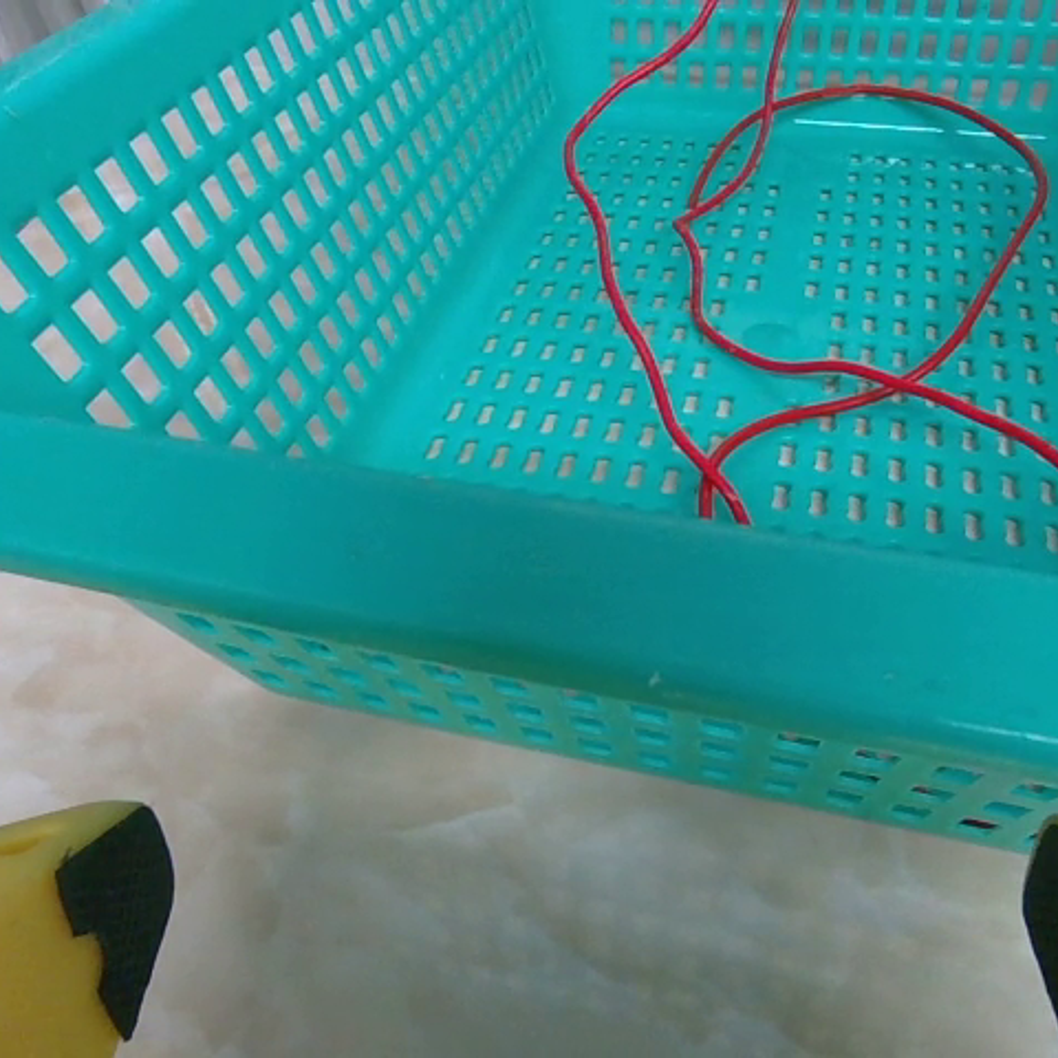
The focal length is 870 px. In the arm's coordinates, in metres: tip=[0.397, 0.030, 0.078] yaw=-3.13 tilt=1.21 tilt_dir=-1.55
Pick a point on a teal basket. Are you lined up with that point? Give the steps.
Teal basket: at (265, 364)
Where the gripper would land if it went straight down: (598, 1020)
Error right in the picture ≈ -0.074 m
Error up in the picture ≈ 0.120 m
Picture right, in the arm's axes = (cos(yaw), sin(yaw)) = (cos(-3.13), sin(-3.13)) = (-1.000, -0.012)
Picture up, in the arm's axes = (-sin(yaw), cos(yaw)) = (0.012, -1.000)
Move = error right × picture right + error up × picture up = -0.074 × (-1.000, -0.012) + 0.120 × (0.012, -1.000) = (0.075, -0.119) m
Goal = tip + move = (0.397, 0.030) + (0.075, -0.119) = (0.472, -0.089) m
Length of the move = √(0.075² + (-0.119)²) = 0.141 m
Lined up (within 0.02 m)? 0.141 ≥ 0.02, so no
